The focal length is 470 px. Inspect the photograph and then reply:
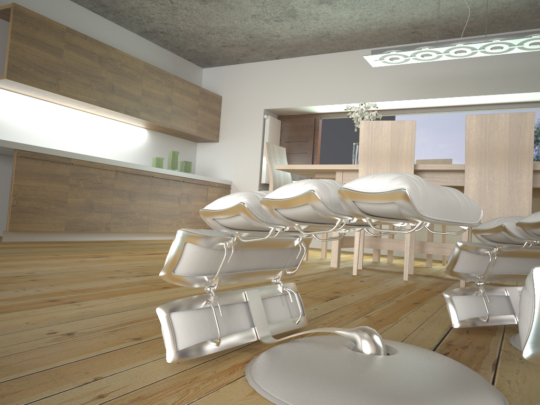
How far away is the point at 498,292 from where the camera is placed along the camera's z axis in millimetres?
1648

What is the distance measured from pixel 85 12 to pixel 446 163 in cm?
407

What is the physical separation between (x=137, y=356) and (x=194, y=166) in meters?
5.77

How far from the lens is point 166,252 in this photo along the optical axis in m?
3.75

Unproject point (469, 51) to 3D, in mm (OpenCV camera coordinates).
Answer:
(1556, -1067, 3654)

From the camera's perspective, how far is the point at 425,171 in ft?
10.4

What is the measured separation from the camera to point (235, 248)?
112 cm

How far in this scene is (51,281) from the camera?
79.0 inches

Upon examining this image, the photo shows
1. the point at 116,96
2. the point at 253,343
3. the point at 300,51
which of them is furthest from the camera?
the point at 300,51

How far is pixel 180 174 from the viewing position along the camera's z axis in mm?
5484

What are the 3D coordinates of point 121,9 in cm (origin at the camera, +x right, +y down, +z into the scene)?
(-159, -192, 500)

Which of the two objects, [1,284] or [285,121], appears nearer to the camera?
[1,284]

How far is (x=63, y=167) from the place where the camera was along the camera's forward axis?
163 inches

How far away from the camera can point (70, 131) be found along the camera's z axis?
4916 mm

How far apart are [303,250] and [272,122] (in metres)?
5.06

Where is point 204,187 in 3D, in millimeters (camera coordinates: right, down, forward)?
(-831, -6, 5919)

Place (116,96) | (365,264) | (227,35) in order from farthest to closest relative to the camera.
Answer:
(227,35) → (116,96) → (365,264)

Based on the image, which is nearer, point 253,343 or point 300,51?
point 253,343

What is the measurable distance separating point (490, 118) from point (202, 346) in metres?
2.29

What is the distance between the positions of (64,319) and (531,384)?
1.23 metres

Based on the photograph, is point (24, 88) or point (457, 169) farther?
point (24, 88)

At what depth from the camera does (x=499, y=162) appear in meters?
2.69

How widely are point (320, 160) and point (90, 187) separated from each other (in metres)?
3.06
